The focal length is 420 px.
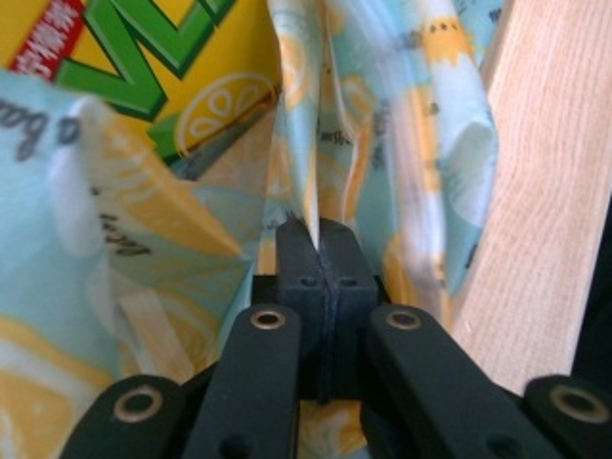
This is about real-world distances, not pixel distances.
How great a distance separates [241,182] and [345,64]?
0.180 feet

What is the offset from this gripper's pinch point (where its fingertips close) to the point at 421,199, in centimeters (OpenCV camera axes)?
(2.4, -1.3, -2.9)

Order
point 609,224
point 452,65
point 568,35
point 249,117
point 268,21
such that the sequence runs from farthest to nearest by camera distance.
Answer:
point 609,224 → point 568,35 → point 249,117 → point 268,21 → point 452,65

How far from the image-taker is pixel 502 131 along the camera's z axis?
145mm

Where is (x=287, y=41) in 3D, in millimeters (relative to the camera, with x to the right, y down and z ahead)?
(-4, -39, 86)

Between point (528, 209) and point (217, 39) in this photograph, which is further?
point (528, 209)

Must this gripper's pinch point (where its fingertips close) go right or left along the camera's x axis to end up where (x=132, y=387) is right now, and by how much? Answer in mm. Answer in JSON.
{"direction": "left", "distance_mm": 24}

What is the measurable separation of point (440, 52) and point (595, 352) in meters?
0.154

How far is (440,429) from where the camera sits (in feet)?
0.163

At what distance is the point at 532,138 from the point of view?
0.468ft

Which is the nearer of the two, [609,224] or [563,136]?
[563,136]

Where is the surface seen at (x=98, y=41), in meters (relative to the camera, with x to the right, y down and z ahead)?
(-0.043, -0.039, 0.082)

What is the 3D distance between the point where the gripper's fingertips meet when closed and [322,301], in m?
0.038

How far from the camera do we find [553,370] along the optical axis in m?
0.115

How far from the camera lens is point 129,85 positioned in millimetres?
95

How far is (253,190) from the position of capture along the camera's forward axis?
135mm

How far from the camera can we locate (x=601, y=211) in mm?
131

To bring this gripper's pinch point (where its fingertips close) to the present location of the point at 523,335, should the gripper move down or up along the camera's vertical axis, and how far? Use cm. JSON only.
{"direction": "down", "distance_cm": 2.1}

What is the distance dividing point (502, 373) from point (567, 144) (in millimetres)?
77

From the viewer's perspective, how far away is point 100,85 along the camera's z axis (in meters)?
0.090

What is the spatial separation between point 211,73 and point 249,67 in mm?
13

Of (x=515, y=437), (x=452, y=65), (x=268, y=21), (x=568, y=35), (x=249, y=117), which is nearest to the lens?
(x=515, y=437)

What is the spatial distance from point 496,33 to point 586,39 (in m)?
0.029

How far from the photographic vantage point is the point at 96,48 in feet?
0.273

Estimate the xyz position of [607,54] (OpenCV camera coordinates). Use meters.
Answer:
(0.103, -0.060, 0.152)

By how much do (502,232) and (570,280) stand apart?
22mm

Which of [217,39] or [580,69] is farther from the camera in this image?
[580,69]
